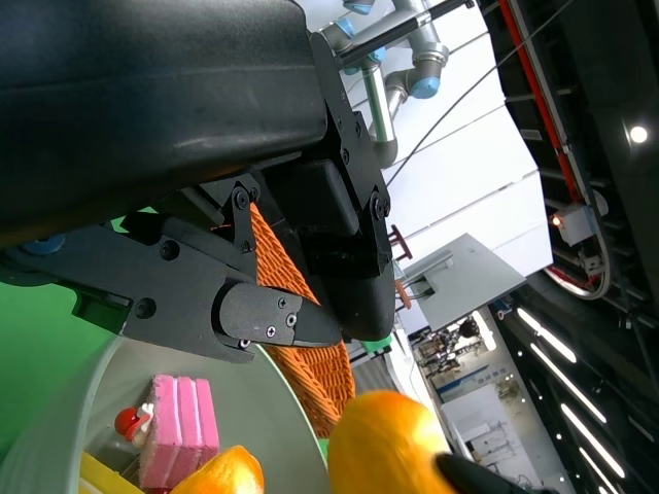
Prompt: i need the depth for the point at (560,188)
a) 99 cm
b) 171 cm
c) 296 cm
d) 512 cm
Response: d)

Prompt: Which sits further from the lens, the point at (431,77) or the point at (337,392)?
a) the point at (337,392)
b) the point at (431,77)
Response: b)

Prompt: Depth reading at the point at (114,368)?
a) 21 cm
b) 11 cm
Response: a)

Prompt: What depth does the camera see the point at (598,253) at?
a) 493 cm
b) 322 cm
Response: a)

Prompt: How far is the point at (471,300) from where the picture was taken?
a) 135 cm
b) 65 cm
Response: a)

Prompt: Does the gap between the lens and the point at (355,15) exceed 100 cm?
a) No
b) Yes
Response: b)

